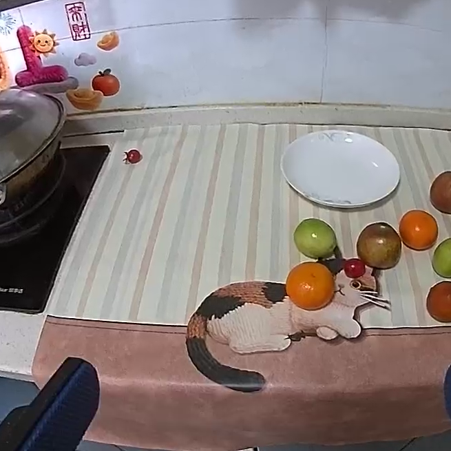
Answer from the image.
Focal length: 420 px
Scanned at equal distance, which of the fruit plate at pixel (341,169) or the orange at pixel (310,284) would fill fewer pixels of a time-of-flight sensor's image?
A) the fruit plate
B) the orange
B) the orange
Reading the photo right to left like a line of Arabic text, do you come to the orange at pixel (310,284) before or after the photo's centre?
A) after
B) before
B) before
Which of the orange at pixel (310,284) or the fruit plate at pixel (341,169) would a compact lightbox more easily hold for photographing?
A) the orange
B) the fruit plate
A) the orange
